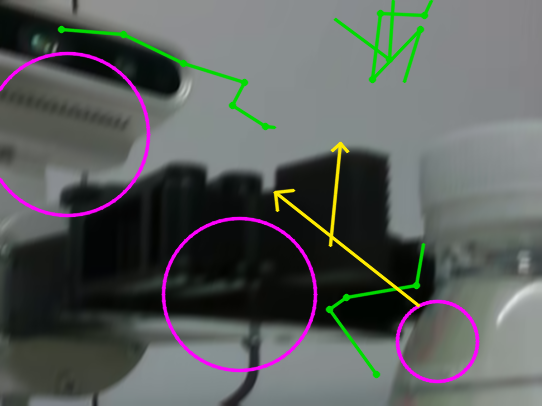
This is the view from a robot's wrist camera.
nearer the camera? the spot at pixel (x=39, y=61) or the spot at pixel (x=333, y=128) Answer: spot at pixel (x=39, y=61)
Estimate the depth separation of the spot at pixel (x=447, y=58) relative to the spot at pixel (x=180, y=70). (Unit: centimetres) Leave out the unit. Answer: 51.2
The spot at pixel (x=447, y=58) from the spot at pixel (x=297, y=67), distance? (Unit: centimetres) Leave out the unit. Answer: 12.5
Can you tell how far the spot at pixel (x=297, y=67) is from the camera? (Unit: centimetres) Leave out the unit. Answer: 75.2
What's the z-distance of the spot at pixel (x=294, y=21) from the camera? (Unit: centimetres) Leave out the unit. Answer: 74.9
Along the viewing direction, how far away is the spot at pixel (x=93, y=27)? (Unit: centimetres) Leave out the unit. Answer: 25.4
